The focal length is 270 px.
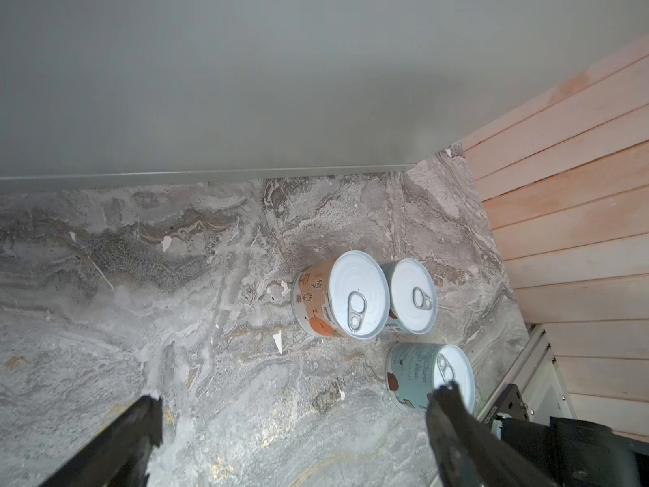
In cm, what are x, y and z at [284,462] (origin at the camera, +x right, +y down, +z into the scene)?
(-3.6, 18.1, 23.4)

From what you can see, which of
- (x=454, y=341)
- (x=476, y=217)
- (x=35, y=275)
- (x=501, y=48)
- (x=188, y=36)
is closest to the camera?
(x=188, y=36)

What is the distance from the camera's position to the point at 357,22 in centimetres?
14.2

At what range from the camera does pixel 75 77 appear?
10.8cm

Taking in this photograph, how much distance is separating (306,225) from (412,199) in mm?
224

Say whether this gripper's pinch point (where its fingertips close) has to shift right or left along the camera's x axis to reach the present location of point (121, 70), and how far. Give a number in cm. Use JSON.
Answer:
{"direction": "left", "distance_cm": 7.9}

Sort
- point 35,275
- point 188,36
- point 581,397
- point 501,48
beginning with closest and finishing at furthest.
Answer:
point 188,36
point 35,275
point 501,48
point 581,397

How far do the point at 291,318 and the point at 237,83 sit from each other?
198 millimetres

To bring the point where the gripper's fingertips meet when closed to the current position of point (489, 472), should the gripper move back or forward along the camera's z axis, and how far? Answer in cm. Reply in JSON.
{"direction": "back", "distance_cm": 2.3}

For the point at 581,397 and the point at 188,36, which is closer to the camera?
the point at 188,36

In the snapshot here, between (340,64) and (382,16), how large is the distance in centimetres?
3.0

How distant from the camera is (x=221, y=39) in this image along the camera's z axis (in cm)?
12.1

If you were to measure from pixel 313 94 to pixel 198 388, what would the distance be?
22.2 centimetres

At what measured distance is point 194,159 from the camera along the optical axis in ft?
0.678

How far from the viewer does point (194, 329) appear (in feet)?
0.697

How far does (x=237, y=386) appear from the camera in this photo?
0.733 feet

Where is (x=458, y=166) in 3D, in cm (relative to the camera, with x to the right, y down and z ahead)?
(26.5, -14.4, 59.3)

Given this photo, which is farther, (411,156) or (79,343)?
(411,156)

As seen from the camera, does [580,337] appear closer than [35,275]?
No

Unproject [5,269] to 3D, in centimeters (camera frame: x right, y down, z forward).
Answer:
(-20.4, 1.5, 15.0)

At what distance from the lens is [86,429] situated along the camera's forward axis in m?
0.157

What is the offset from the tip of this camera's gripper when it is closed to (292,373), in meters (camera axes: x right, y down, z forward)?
(-0.019, 0.064, 0.167)

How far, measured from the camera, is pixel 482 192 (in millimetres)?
691

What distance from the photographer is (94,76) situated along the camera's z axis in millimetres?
111

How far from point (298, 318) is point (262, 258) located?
0.068 metres

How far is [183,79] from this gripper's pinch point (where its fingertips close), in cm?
14.9

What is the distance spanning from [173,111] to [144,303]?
13.3 centimetres
